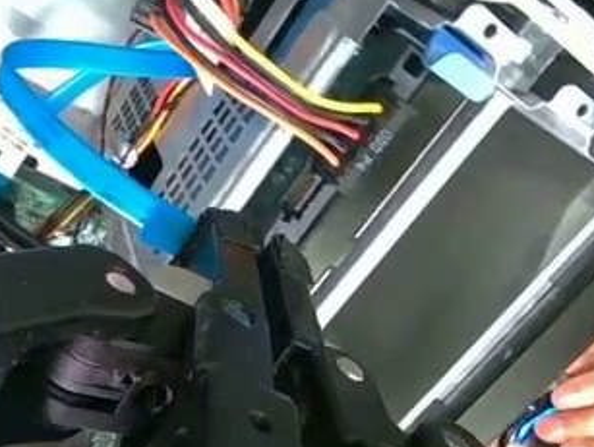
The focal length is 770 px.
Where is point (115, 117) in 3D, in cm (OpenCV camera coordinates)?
(-6.6, -3.8, 27.9)

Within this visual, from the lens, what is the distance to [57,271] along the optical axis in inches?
4.00

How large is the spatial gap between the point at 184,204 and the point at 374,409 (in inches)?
4.39

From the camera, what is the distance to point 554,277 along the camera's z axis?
8.34 inches

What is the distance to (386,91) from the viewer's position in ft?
0.608

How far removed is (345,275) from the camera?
207 millimetres

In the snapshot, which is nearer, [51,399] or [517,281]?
[51,399]

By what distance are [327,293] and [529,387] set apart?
64 millimetres

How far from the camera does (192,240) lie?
153mm

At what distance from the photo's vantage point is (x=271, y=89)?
174 mm

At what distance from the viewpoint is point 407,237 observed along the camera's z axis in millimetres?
230

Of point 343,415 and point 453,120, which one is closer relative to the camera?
point 343,415

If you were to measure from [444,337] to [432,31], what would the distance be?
92 mm

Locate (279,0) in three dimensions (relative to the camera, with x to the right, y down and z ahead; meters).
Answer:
(-0.006, -0.062, 0.225)

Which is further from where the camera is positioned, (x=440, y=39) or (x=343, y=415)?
(x=440, y=39)

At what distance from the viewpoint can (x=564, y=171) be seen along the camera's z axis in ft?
0.763

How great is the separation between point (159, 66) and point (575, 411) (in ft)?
1.161
